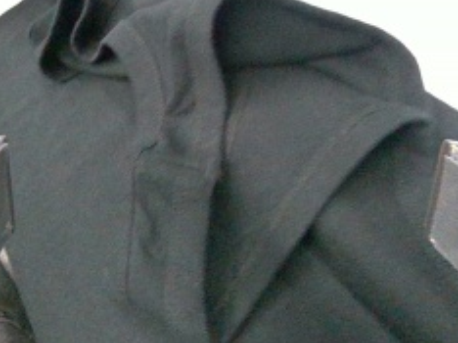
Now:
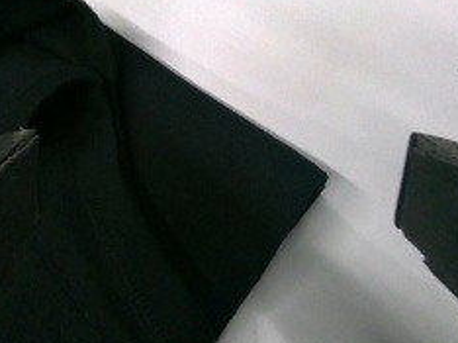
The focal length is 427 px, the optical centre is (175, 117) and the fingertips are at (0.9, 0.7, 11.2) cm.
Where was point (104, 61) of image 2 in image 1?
[423, 102]
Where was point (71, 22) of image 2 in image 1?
[368, 58]
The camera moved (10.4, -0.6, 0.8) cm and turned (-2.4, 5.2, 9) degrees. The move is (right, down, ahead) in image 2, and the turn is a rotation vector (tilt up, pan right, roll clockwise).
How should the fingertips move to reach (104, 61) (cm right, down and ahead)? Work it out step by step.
In image 1: (423, 102)
Lens distortion: small
Corrected for the turn = (423, 102) rotated by (2.4, -5.2, -9) degrees = (368, 51)
Parallax in x = 368 - 104 = 264 px
Pixels from centre = 368 - 175 = 193 px
Depth = (focal length * move right - pixels from centre * move ahead) / parallax = (427 * 10.4 - 193 * 0.8) / 264 = (4440.8 - 154.4) / 264 = 4286.4 / 264 = 16.2 cm
Right of the camera = (x - centre x) * depth / focal length = (104 - 175) * 16.2 / 427 = -2.7 cm
Down from the camera = (y - centre y) * depth / focal length = (61 - 117) * 16.2 / 427 = -2.1 cm
Offset = (right, down, depth) - fingertips = (-2.7, -2.1, 16.2) - (0.9, 0.7, 11.2) = (-3.6, -2.8, 5.0) cm
Between the fingers? no
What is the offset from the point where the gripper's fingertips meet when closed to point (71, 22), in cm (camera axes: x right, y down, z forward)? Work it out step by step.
In image 1: (368, 58)
Lens distortion: small
Corrected for the turn = (368, 58) rotated by (2.4, -5.2, -9) degrees = (312, 16)
Parallax in x = 312 - 71 = 241 px
Pixels from centre = 312 - 175 = 137 px
Depth = (focal length * move right - pixels from centre * move ahead) / parallax = (427 * 10.4 - 137 * 0.8) / 241 = (4440.8 - 109.6) / 241 = 4331.2 / 241 = 18.0 cm
Right of the camera = (x - centre x) * depth / focal length = (71 - 175) * 18.0 / 427 = -4.4 cm
Down from the camera = (y - centre y) * depth / focal length = (22 - 117) * 18.0 / 427 = -4.0 cm
Offset = (right, down, depth) - fingertips = (-4.4, -4.0, 18.0) - (0.9, 0.7, 11.2) = (-5.3, -4.7, 6.8) cm
Between the fingers? no
